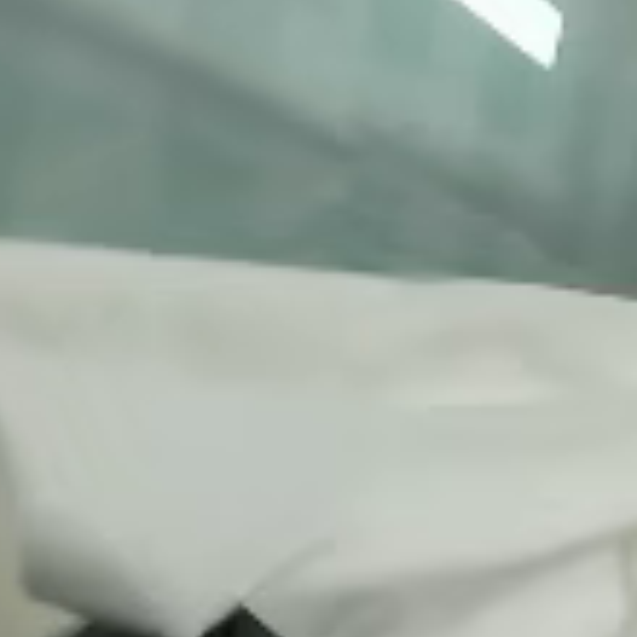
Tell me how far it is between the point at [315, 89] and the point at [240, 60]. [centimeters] It comes to 3.5 cm.
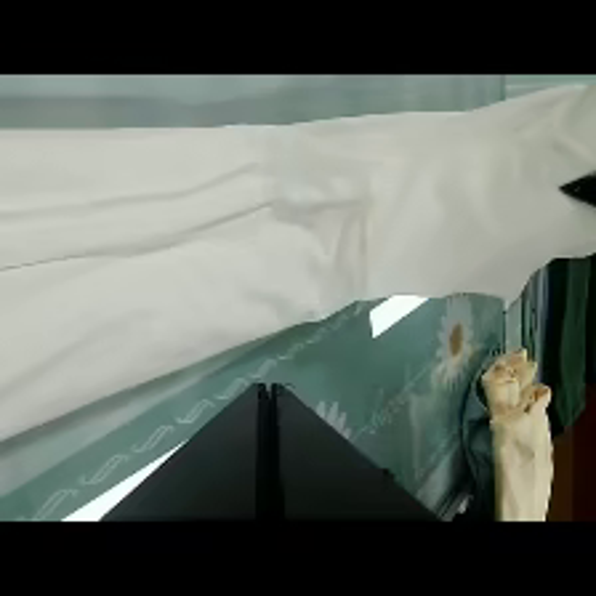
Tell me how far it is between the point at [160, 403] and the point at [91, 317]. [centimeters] It comes to 7.2 cm.
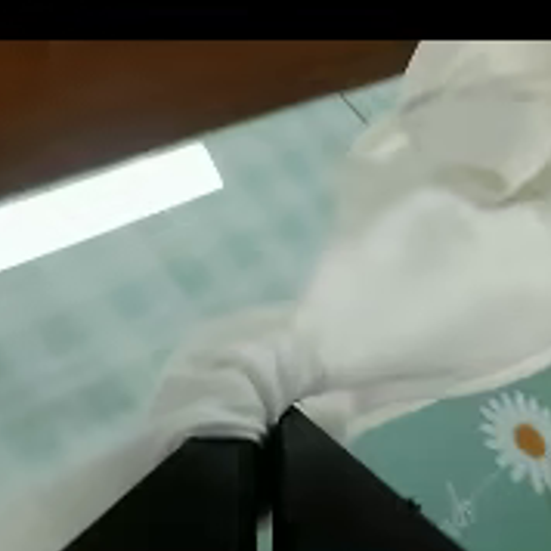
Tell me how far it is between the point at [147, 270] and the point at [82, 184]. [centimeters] It comes to 13.0 cm.
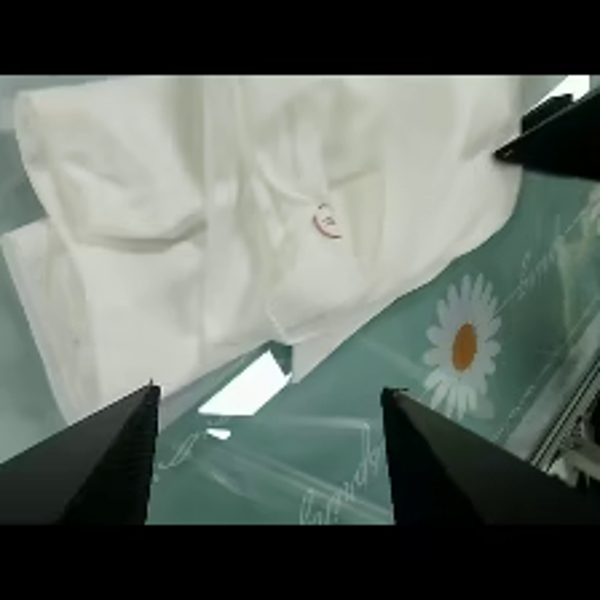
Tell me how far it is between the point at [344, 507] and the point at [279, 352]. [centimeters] It comes to 13.5 cm.
